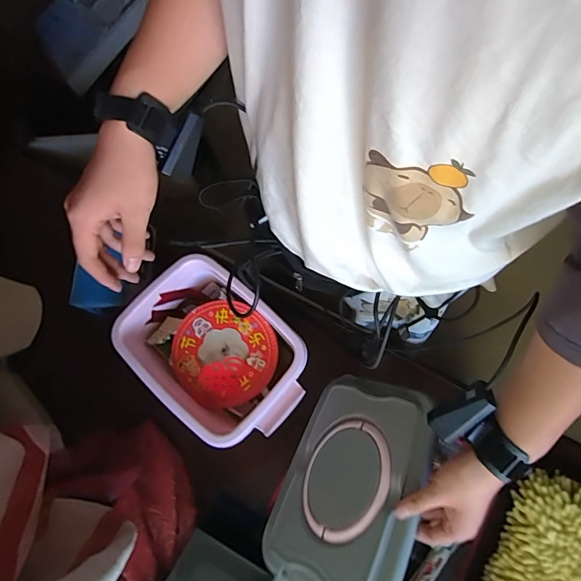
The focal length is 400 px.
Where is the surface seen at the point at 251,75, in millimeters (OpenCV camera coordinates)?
(-29, -177, 324)

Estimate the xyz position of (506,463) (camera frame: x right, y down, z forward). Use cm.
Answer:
(20.6, 16.2, 35.9)

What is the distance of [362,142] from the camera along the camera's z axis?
0.270 m

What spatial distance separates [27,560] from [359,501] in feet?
1.469

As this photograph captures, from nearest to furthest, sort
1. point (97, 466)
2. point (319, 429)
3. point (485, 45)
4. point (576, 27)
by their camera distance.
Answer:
point (576, 27)
point (485, 45)
point (319, 429)
point (97, 466)

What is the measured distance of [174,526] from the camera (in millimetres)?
608

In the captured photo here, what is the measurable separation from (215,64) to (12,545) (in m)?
0.584

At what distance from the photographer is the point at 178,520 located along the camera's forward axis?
0.612 meters

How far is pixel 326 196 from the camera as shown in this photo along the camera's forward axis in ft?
1.070

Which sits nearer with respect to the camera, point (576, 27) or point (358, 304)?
point (576, 27)

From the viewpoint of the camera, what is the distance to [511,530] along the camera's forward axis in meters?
0.536

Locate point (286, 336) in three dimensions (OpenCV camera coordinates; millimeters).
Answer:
(1, 62, 566)

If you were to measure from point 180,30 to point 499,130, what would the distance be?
1.002 ft

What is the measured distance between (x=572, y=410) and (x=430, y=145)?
291 mm

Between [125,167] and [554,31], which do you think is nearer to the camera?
[554,31]

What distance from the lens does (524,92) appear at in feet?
0.514

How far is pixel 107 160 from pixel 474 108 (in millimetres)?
312

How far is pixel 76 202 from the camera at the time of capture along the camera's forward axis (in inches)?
14.60

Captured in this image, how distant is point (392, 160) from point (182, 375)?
493 mm

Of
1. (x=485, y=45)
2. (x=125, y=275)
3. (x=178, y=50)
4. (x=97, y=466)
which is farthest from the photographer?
(x=97, y=466)

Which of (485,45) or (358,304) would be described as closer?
(485,45)

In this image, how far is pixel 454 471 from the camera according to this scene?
39.5cm

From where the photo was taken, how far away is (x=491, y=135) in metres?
0.184
